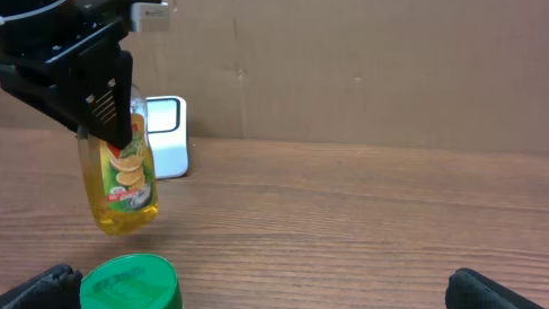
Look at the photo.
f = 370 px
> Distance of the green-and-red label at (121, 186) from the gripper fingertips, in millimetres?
266 millimetres.
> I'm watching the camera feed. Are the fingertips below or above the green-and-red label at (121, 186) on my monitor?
Below.
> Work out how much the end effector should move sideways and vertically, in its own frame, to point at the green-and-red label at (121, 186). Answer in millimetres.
Left 136 millimetres / down 92 millimetres.
